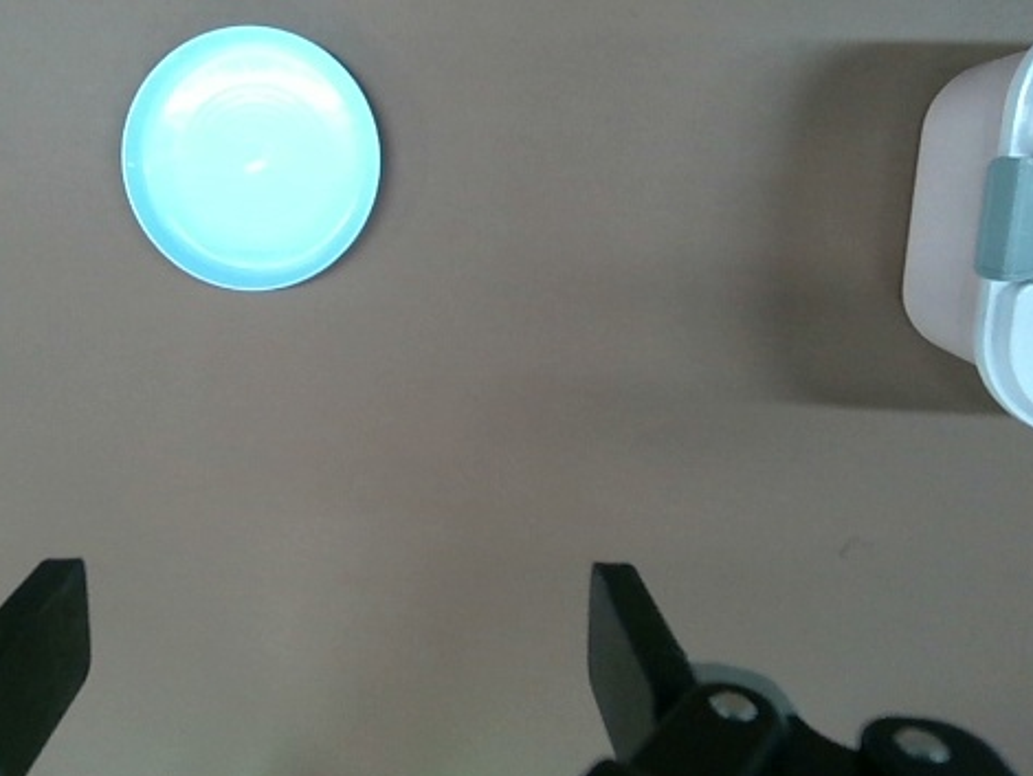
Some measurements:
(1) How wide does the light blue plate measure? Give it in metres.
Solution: Best guess: 0.183 meters.
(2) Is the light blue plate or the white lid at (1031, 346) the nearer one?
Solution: The white lid is in front.
